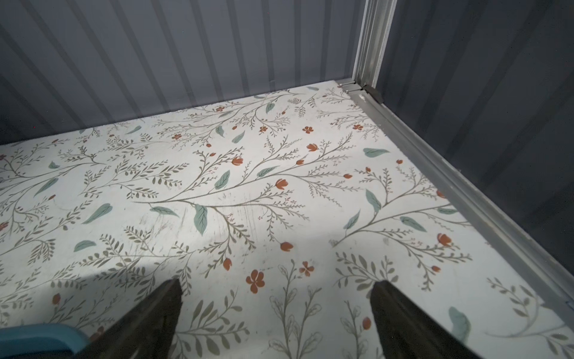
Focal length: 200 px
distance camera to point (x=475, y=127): 10 inches
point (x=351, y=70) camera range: 18 inches
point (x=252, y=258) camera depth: 7 inches
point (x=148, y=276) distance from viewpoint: 7 inches
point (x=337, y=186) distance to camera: 9 inches
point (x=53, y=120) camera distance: 15 inches
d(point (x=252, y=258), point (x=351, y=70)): 17 inches
